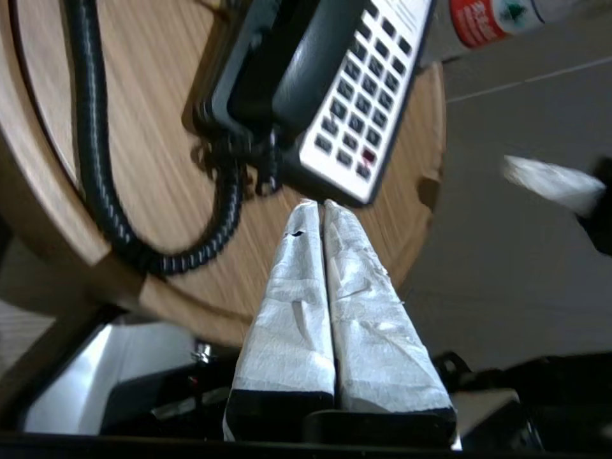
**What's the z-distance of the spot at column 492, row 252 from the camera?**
103.0 centimetres.

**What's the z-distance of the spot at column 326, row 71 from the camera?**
24.7 centimetres.

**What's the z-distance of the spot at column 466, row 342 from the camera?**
106.4 centimetres.

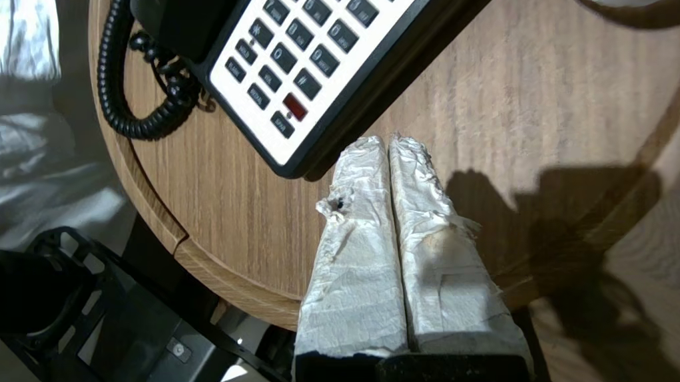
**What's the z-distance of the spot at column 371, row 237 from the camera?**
8.8 centimetres.

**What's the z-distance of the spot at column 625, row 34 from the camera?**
19.0 centimetres.

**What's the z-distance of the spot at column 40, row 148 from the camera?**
49.4 centimetres.

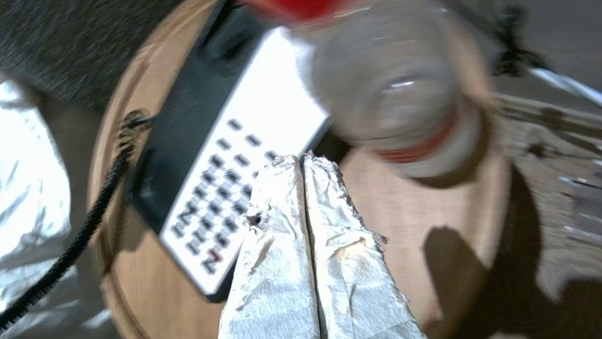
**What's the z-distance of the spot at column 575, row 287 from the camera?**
35.9 centimetres.

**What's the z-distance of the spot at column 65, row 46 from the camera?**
48.1 centimetres.

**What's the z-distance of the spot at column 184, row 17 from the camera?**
40.9 centimetres.

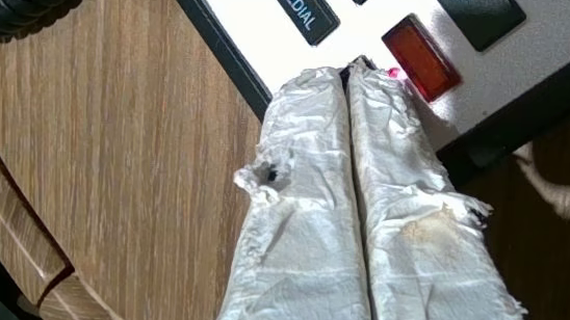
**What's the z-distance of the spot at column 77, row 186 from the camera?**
21.1 centimetres.

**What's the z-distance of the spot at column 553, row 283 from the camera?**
15.4 centimetres.

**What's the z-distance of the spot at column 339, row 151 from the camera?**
10.1 centimetres.

